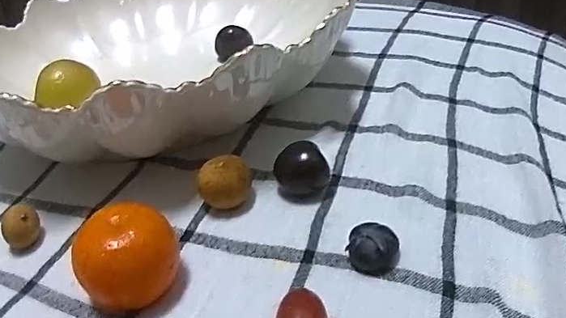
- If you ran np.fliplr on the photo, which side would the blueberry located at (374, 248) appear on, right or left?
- Left
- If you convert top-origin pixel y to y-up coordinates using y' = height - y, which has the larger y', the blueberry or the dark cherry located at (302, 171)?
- The dark cherry
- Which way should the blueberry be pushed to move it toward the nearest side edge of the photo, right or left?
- Right
